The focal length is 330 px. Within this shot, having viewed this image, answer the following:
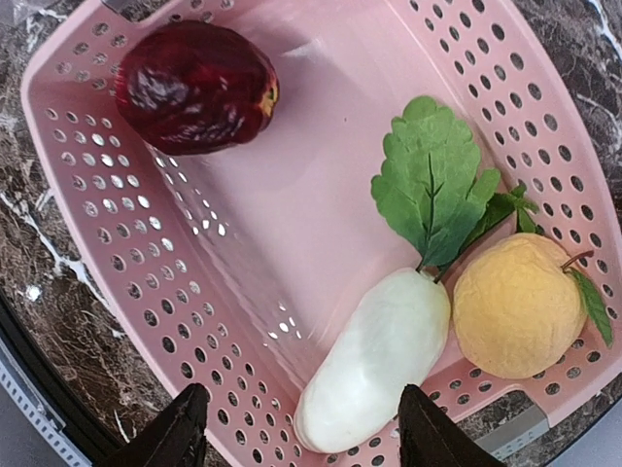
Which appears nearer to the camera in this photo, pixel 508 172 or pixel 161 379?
pixel 161 379

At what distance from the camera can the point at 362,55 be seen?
0.578ft

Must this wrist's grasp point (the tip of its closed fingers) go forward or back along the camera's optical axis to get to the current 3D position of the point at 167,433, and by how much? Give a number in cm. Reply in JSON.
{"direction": "back", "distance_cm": 2.9}

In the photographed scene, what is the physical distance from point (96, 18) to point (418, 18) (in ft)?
0.576

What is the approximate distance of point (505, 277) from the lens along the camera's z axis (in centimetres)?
13.4

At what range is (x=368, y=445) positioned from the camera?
17.0cm

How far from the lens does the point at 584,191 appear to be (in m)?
0.109

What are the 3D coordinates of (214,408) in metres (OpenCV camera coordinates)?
(-0.042, 0.083, 0.140)

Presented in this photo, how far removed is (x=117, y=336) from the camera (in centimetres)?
22.3

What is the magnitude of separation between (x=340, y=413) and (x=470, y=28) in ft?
0.666

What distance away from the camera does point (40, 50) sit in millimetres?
114

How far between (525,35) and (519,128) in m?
0.052

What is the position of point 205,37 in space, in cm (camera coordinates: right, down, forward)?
(-4.4, -8.9, 13.0)

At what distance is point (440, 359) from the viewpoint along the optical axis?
19.4cm

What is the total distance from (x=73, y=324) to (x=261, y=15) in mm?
275

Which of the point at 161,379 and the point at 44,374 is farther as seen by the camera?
the point at 44,374

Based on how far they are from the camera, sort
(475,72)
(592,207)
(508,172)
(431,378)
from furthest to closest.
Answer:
(431,378) > (508,172) > (475,72) > (592,207)

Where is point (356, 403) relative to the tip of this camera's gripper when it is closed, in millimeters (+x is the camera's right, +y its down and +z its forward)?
(27, 34, 60)

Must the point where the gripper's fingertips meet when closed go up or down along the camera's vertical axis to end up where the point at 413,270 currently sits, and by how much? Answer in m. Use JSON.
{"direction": "up", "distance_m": 0.033}

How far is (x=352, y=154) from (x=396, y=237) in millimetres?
54

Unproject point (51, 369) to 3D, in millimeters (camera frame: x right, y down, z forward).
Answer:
(-242, 130, 240)

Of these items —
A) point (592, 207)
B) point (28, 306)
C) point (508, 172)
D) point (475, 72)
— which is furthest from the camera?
point (28, 306)

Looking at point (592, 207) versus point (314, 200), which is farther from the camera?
point (314, 200)

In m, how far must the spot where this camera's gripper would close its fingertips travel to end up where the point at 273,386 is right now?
0.111

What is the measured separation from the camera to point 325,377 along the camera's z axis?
0.536ft

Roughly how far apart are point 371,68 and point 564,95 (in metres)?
0.111

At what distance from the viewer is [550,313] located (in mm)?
118
